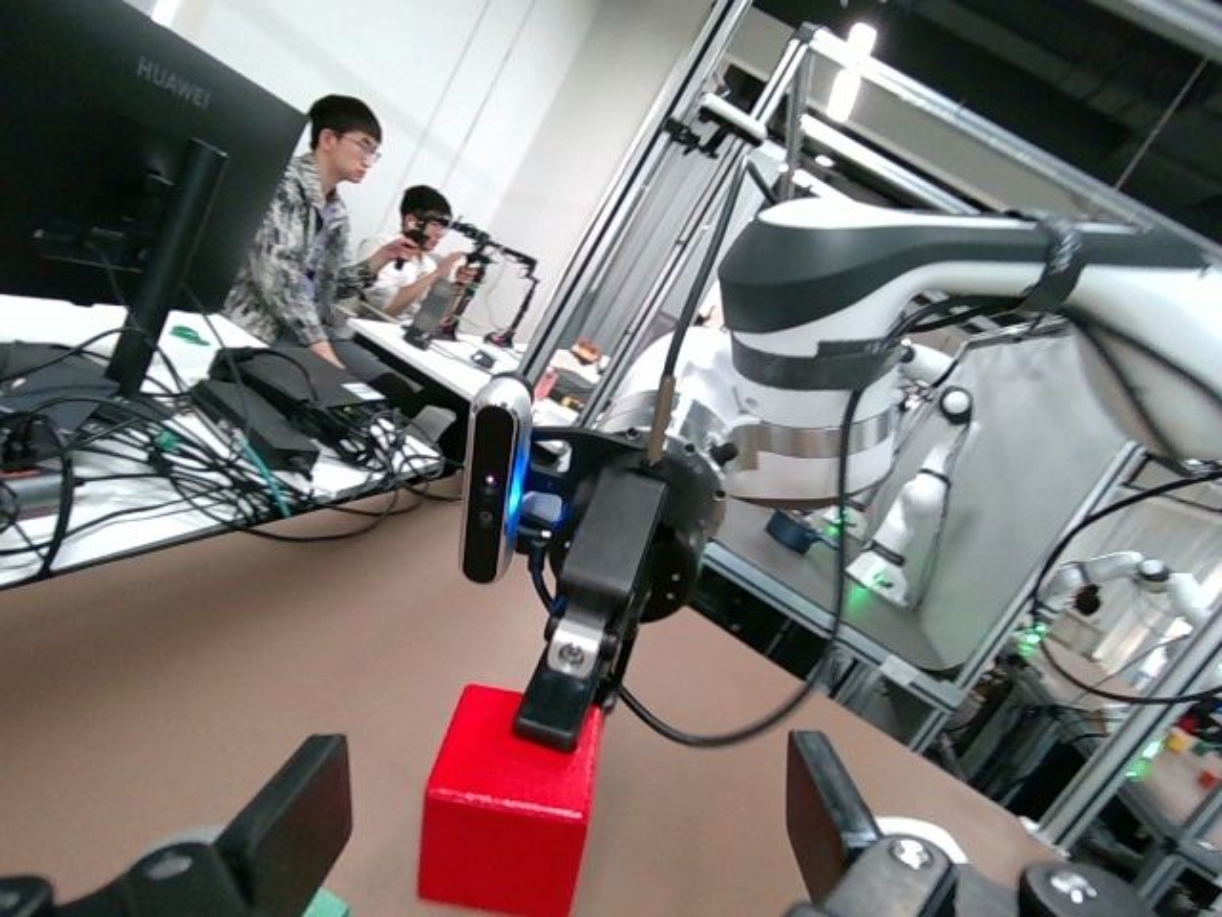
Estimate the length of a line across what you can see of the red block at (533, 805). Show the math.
Actual size ~ 6.3 cm
Edge pixels: (427, 788), (591, 815)
Size in pixels = sqrt((591 - 427)**2 + (815 - 788)**2) = 166 px
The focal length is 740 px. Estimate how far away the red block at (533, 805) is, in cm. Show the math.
Depth = focal length * actual size / size in pixels = 740 * 6.3 / 166 = 28.1 cm
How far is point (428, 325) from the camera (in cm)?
243.3
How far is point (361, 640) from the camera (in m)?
0.745
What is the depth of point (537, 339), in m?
1.355
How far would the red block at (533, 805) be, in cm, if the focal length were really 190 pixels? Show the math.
Depth = focal length * actual size / size in pixels = 190 * 6.3 / 166 = 7.2 cm
